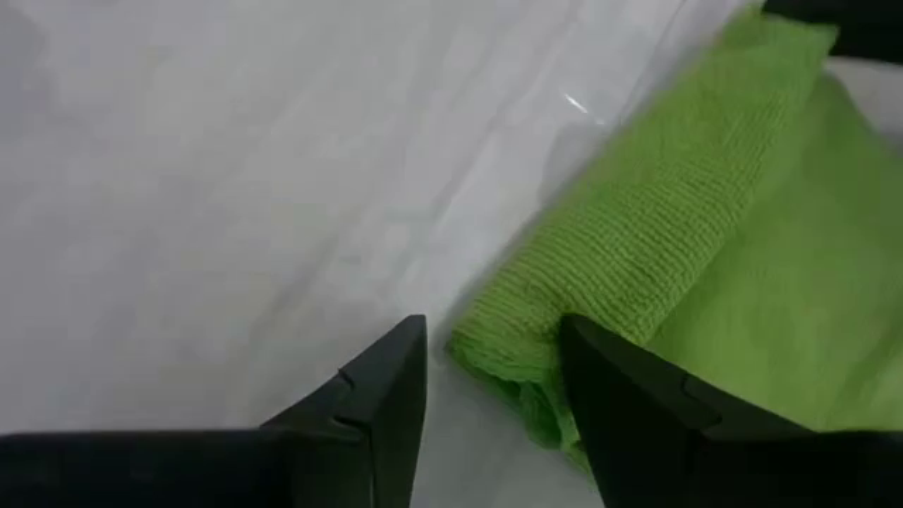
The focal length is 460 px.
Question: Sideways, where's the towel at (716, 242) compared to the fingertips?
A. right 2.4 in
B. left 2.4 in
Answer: A

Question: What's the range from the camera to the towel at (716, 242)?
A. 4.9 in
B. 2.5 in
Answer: A

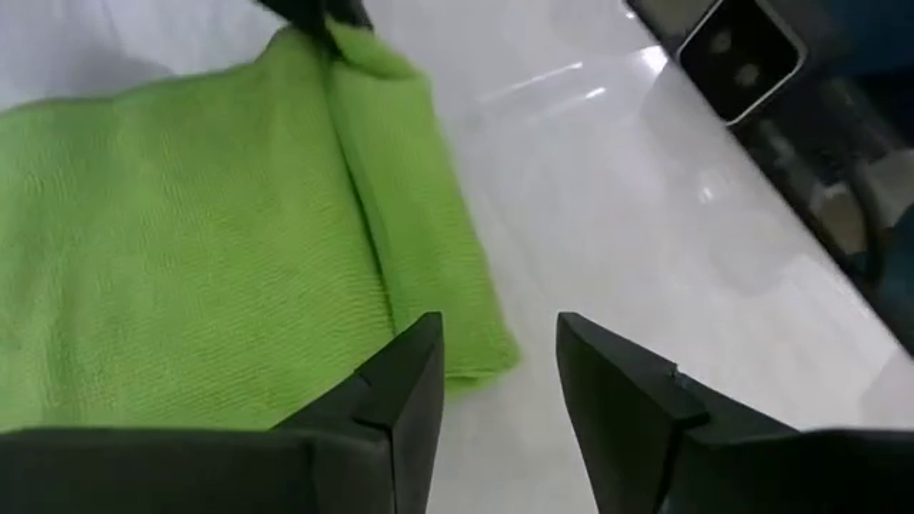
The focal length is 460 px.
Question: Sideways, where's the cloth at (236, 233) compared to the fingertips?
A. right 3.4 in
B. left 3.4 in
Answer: B

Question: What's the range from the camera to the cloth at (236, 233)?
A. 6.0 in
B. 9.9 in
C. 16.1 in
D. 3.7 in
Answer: A

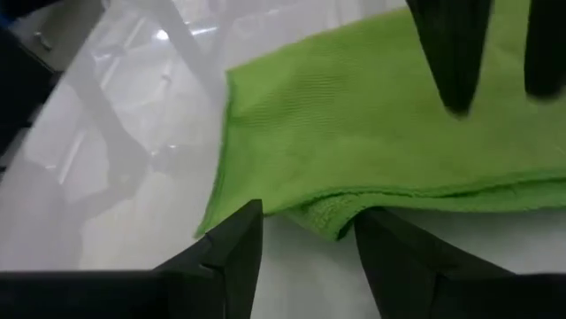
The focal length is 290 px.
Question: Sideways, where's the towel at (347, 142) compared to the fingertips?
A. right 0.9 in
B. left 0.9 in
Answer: A

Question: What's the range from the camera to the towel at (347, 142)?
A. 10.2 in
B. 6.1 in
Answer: B

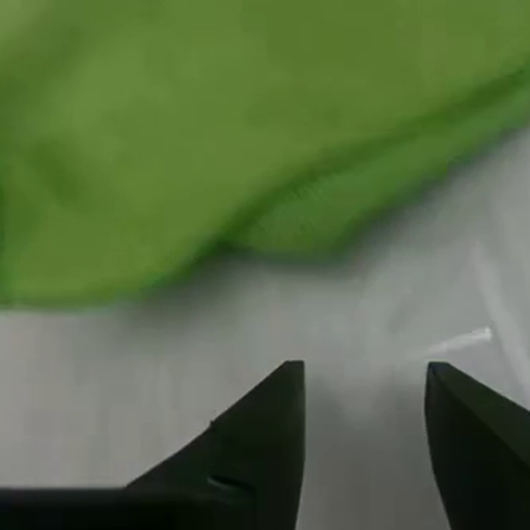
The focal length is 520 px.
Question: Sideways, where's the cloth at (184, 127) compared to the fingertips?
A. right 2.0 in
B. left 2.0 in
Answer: B

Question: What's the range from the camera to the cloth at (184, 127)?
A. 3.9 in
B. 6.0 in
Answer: B

